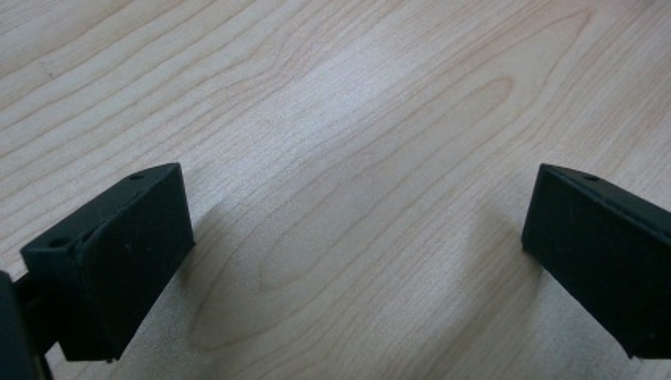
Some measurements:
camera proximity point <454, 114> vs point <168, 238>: Point <168, 238>.
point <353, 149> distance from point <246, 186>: 1.3 inches.
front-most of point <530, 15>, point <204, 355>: Point <204, 355>.
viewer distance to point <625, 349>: 2.4 inches.
